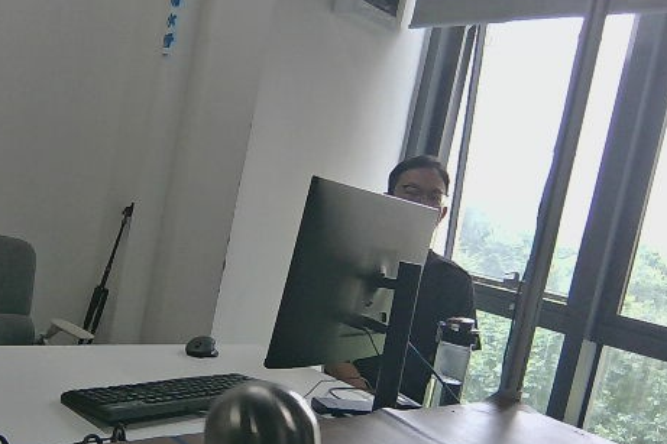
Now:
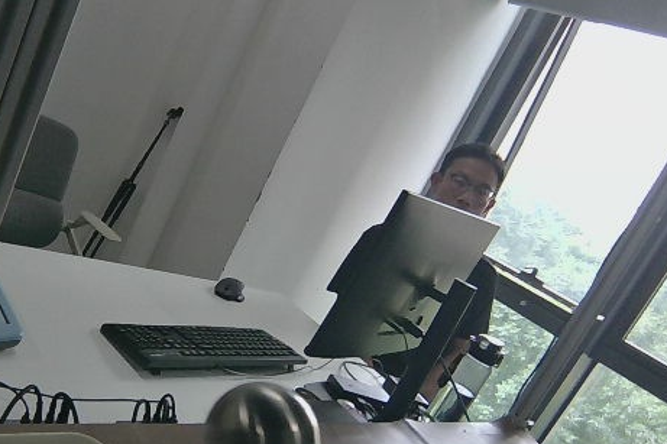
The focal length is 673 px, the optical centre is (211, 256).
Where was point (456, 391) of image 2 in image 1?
[441, 381]
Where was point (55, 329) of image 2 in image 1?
[9, 404]
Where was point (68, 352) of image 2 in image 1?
[23, 421]
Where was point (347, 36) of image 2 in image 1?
[266, 95]
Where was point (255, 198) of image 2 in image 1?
[220, 267]
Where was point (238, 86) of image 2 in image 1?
[178, 167]
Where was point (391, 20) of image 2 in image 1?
[303, 73]
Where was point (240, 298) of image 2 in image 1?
[214, 353]
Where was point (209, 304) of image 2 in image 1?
[180, 363]
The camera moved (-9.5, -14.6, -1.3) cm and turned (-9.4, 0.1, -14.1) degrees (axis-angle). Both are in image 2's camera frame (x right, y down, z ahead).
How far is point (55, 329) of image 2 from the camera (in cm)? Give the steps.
Match in image 1: (9, 404)
Lens distortion: small
Corrected for the turn = (9, 404) rotated by (9.4, -0.1, 14.1) degrees = (-5, 240)
Shift in y = 240 − 329 = -89 px
Pixels from centre = 240 − 256 = -16 px
Depth = (focal length × move down − pixels from centre × move ahead) ÷ shift = (673 × (-14.6) − (-16) × (-1.3)) ÷ (-89) = (-9825.8 − 20.8) ÷ (-89) = -9846.6 ÷ (-89) = 110.6 cm
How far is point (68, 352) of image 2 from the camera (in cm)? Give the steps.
Match in image 1: (23, 421)
Lens distortion: small
Corrected for the turn = (23, 421) rotated by (9.4, -0.1, 14.1) degrees = (5, 259)
Shift in y = 259 − 352 = -93 px
Pixels from centre = 259 − 256 = 3 px
Depth = (focal length × move down − pixels from centre × move ahead) ÷ shift = (673 × (-14.6) − 3 × (-1.3)) ÷ (-93) = (-9825.8 − (-3.9)) ÷ (-93) = -9821.9 ÷ (-93) = 105.6 cm
